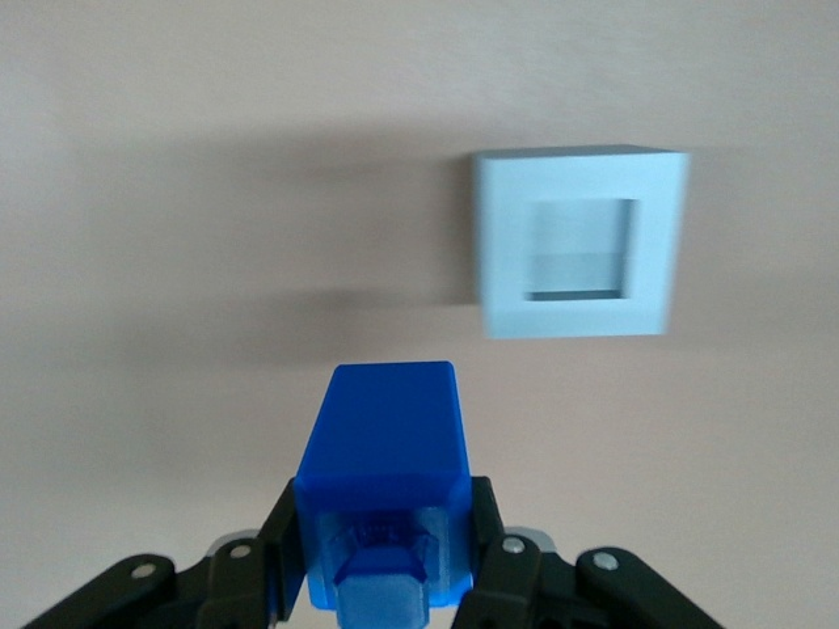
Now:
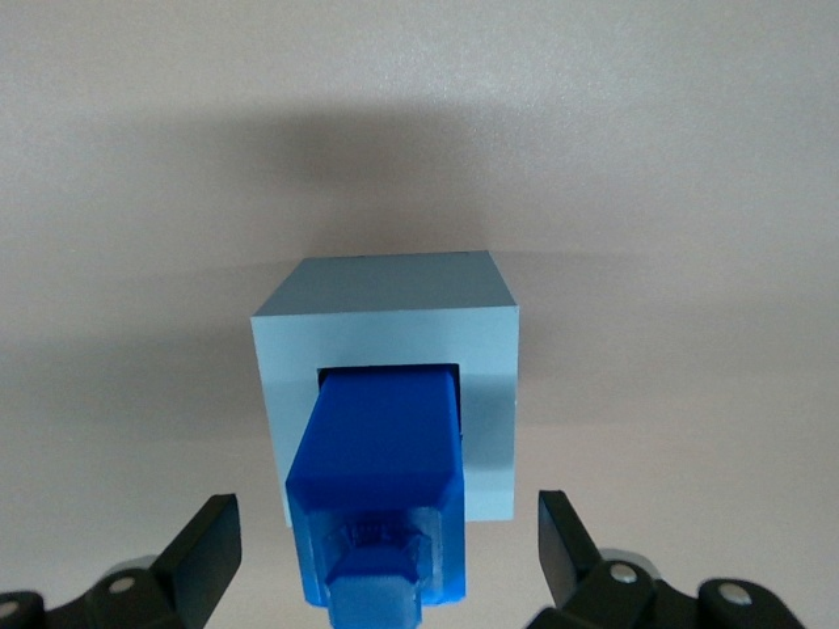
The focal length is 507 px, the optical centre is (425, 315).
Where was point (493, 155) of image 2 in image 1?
[638, 64]
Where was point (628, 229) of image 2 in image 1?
[742, 128]
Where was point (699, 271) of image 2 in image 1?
[798, 165]
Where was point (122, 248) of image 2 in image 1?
[335, 140]
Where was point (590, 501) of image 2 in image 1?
[692, 369]
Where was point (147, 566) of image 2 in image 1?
on the gripper
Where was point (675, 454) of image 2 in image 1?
[766, 328]
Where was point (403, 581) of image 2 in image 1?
moved
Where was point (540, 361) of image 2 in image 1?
hidden
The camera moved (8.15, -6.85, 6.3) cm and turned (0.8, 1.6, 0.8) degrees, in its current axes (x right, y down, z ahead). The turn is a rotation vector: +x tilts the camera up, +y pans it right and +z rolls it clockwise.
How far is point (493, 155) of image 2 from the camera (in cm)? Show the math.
Same point in image 1: (638, 64)
Lens distortion: small
Without the rotation = (638, 64) rotated by (-0.8, -1.6, -0.8) degrees = (617, 73)
Shift in x = 617 − 493 = 124 px
Pixels from centre = 617 − 425 = 192 px
Depth = (focal length × move right − pixels from centre × move ahead) ÷ shift = (507 × 8.15 − 192 × 6.3) ÷ 124 = (4132.05 − 1209.6) ÷ 124 = 2922.45 ÷ 124 = 23.6 cm
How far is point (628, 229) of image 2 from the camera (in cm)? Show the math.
Same point in image 1: (742, 128)
Lens distortion: small
Without the rotation = (742, 128) rotated by (-0.8, -1.6, -0.8) degrees = (719, 135)
Shift in y = 135 − 229 = -94 px
Pixels from centre = 135 − 315 = -180 px
Depth = (focal length × move down − pixels from centre × move ahead) ÷ shift = (507 × (-6.85) − (-180) × 6.3) ÷ (-94) = (-3472.95 − (-1134)) ÷ (-94) = -2338.95 ÷ (-94) = 24.9 cm
